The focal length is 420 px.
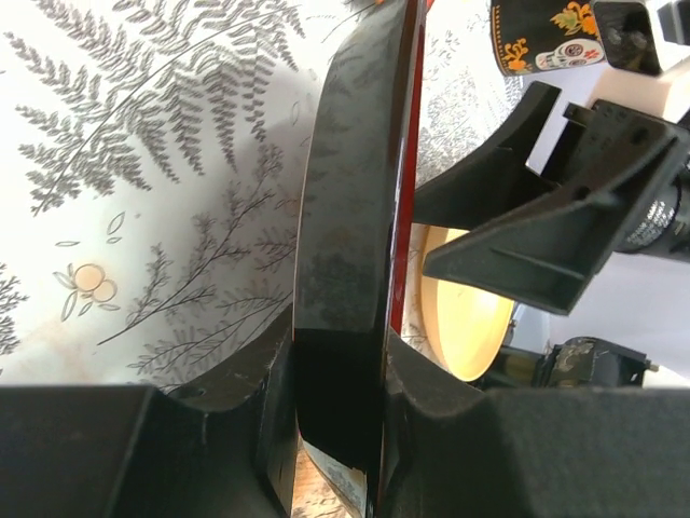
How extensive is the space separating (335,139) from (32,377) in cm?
12.7

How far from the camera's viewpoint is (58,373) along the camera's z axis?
0.476ft

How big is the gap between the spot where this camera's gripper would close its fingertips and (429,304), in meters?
0.197

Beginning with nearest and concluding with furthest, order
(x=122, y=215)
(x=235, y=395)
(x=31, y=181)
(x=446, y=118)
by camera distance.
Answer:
(x=235, y=395) < (x=31, y=181) < (x=122, y=215) < (x=446, y=118)

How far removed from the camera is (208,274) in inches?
7.43

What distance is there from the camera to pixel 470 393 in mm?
74

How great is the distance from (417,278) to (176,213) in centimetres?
21.4

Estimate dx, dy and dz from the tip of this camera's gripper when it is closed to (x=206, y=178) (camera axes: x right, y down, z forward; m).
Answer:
(-0.055, -0.055, 0.034)

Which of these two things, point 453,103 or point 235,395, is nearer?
point 235,395

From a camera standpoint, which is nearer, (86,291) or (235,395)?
(235,395)

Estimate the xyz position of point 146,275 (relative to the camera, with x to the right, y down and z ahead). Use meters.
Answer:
(-0.075, 0.005, 0.167)

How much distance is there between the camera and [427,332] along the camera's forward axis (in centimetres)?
35.6

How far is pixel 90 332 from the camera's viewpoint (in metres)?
0.152

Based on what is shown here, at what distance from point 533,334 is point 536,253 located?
0.507 metres

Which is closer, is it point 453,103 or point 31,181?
point 31,181

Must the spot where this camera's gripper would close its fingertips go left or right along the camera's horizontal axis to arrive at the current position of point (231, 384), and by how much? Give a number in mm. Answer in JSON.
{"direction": "left", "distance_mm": 18}

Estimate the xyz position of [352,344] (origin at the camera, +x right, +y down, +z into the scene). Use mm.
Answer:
(4, 19, 100)

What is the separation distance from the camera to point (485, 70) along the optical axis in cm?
41.5

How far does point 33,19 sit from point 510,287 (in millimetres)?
223

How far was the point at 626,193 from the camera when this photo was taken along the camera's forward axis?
0.188 metres

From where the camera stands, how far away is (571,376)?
391 mm

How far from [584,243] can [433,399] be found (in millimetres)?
174

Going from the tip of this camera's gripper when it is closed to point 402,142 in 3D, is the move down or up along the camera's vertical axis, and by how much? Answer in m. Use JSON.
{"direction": "up", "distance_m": 0.046}

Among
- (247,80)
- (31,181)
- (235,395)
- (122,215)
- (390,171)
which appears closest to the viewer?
(235,395)

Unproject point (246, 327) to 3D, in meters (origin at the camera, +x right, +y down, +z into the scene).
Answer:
(-0.045, 0.032, 0.209)

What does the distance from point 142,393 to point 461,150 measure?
393mm

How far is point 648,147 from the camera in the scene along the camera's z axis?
0.177 meters
